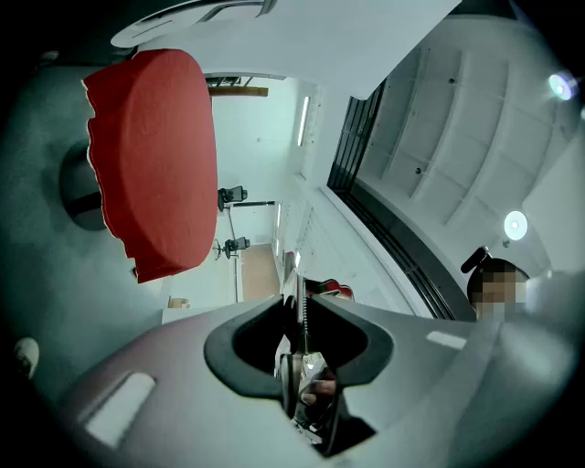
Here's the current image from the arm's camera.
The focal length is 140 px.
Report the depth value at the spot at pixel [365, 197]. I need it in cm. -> Looks like 470.6 centimetres.
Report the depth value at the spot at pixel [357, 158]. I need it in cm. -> Looks like 303.8 centimetres.
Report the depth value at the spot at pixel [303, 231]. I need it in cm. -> Looks like 432.0 centimetres.
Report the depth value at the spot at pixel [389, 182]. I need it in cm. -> Looks like 456.5 centimetres.
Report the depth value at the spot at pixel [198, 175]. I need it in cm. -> Looks like 61.5 centimetres.
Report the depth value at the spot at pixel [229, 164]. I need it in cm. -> Looks like 342.5 centimetres.
